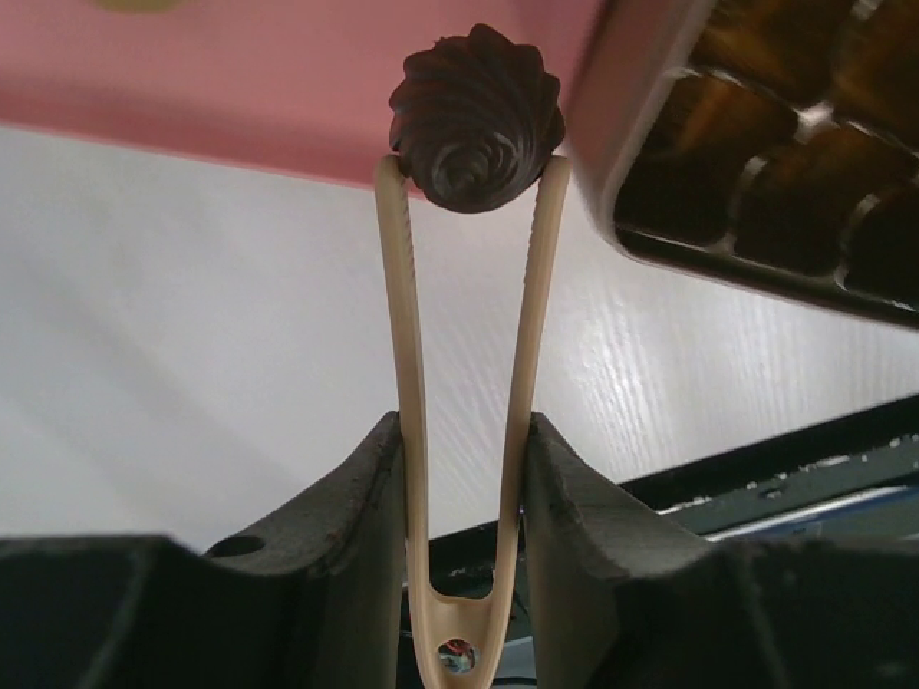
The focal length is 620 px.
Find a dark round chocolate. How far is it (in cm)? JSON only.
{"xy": [476, 132], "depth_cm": 10.3}
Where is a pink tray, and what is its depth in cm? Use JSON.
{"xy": [247, 82], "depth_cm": 18.3}
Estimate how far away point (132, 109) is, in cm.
18.3
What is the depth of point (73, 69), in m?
0.17
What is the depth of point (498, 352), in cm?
27.1
